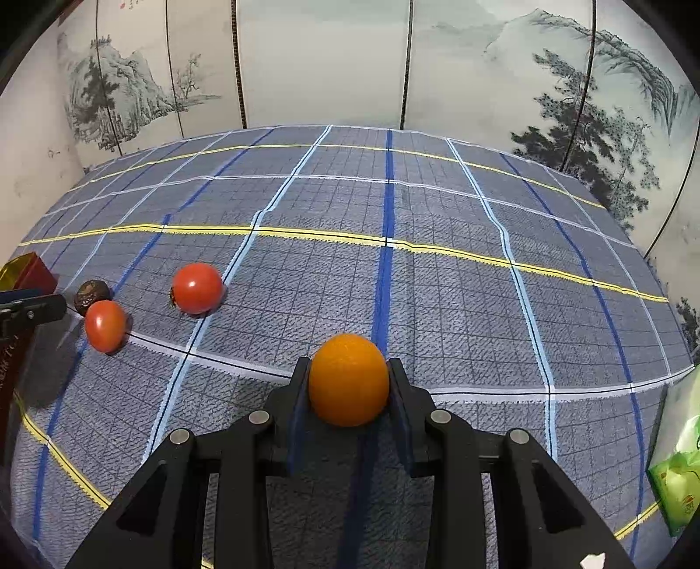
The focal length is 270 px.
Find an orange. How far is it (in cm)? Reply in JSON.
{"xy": [348, 374], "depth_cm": 9.5}
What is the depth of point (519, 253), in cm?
19.1
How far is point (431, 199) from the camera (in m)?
0.237
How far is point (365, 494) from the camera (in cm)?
9.0
